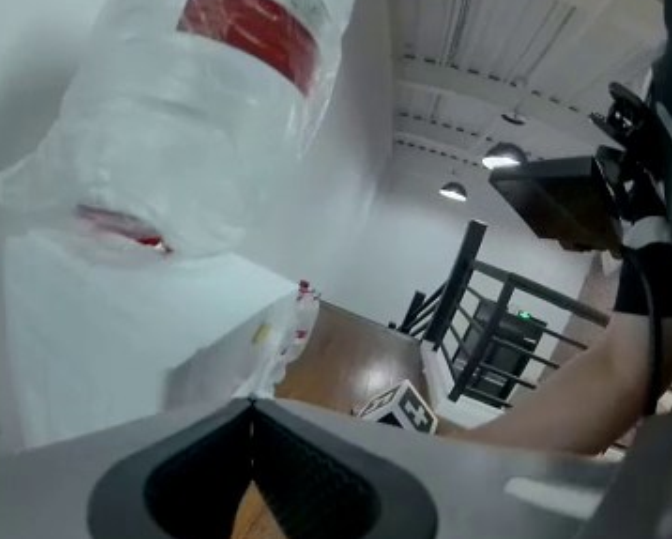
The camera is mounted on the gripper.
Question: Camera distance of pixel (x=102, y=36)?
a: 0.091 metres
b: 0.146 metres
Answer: b

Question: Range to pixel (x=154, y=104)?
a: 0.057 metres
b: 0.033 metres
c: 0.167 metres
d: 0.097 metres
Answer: c

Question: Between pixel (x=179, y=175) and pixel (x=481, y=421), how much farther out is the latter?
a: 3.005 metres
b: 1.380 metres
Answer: b

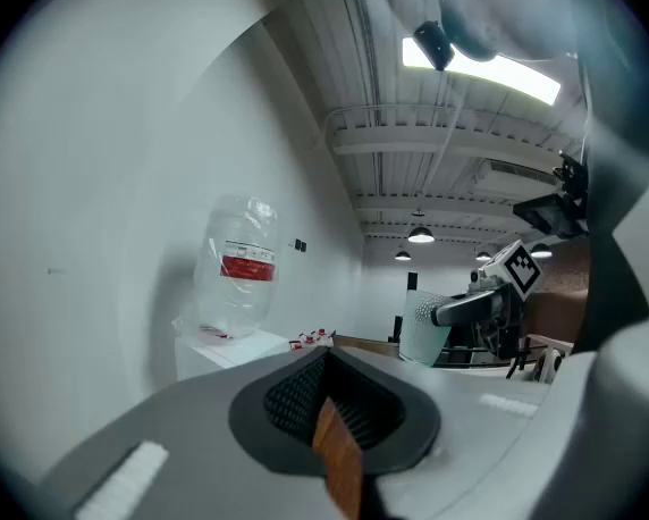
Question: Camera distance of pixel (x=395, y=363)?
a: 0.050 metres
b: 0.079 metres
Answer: b

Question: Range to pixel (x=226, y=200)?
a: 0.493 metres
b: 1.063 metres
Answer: a

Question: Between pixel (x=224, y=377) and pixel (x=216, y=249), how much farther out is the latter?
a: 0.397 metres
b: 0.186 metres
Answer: a

